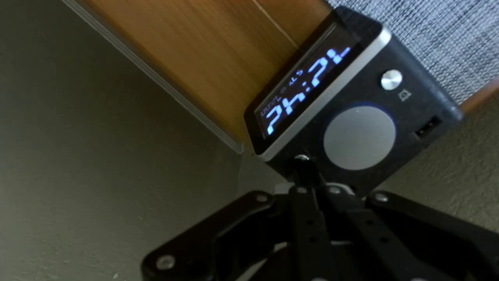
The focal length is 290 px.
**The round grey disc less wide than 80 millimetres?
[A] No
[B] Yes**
B

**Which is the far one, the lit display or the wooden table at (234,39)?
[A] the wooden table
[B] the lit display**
A

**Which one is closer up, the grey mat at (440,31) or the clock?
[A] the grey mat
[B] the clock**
B

